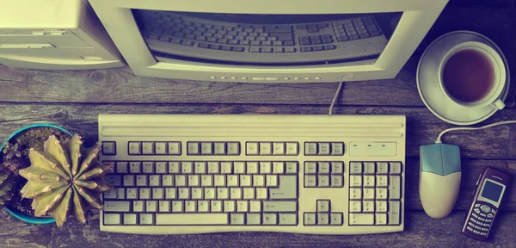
The camera is separated from the keyboard key at column 191, row 219 by 1121mm.
Seen from the camera, the mobile phone lies at a depth of 1164mm.
The distance from the beige keyboard at column 254, row 174 to the mobile phone at column 485, row 203 is 353mm.
Measured end to end, the computer mouse is approximately 110mm.
